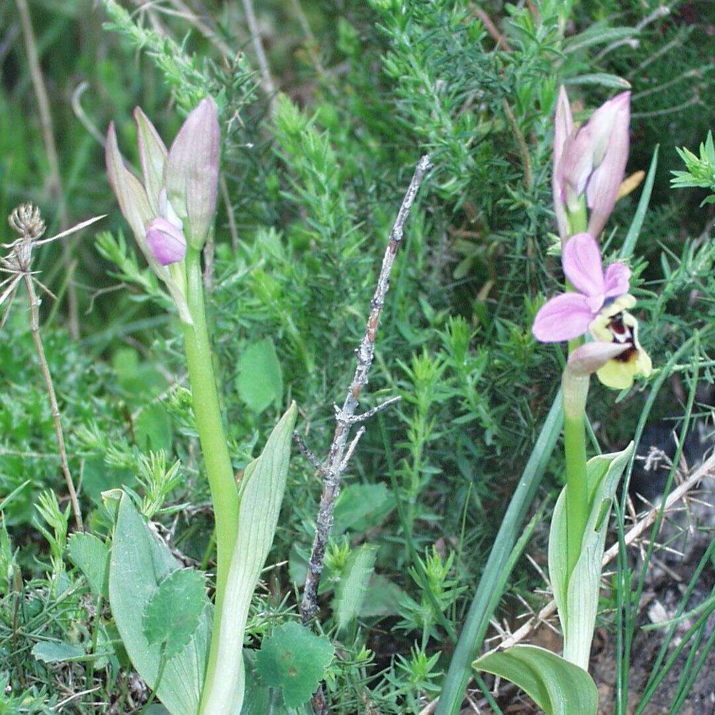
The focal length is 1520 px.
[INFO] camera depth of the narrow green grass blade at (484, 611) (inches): 13.6
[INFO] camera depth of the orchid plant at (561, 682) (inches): 13.0
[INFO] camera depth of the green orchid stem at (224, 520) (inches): 12.7
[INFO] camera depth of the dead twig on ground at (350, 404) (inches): 13.3
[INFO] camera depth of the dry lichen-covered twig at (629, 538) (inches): 14.7
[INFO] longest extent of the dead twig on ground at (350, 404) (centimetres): 10.7
